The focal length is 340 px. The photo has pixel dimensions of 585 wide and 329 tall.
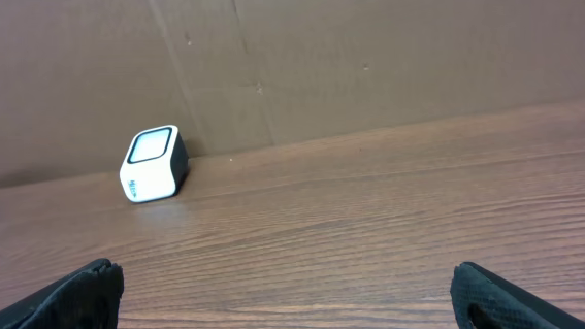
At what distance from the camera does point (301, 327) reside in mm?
291

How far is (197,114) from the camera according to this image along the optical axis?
653 mm

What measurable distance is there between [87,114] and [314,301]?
24.94 inches

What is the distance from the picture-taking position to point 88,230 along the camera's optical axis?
528mm

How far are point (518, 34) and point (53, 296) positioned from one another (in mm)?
636

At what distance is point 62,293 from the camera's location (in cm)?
7.3

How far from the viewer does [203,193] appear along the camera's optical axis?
1.804 feet

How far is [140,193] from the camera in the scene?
555mm

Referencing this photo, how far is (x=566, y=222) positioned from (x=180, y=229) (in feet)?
1.475

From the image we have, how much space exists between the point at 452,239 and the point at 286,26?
0.409 meters

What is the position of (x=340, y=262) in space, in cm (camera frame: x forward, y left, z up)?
(34.7, -5.0, -10.1)

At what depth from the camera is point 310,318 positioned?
0.976 feet

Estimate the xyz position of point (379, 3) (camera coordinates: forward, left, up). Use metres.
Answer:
(0.513, -0.135, 0.251)

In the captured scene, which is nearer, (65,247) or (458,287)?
(458,287)

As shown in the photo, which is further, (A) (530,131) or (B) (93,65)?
(B) (93,65)

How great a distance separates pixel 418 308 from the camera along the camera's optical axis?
0.280m

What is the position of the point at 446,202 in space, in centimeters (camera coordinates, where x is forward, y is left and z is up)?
(39.0, -17.9, -4.4)

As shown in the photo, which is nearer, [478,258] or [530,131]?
[478,258]

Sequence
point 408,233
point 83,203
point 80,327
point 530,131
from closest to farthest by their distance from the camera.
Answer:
point 80,327
point 408,233
point 530,131
point 83,203

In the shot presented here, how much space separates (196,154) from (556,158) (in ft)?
1.974

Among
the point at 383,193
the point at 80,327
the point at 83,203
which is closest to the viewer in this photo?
the point at 80,327

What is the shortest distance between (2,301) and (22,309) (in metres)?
0.492

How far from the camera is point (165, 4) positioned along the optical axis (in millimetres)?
558
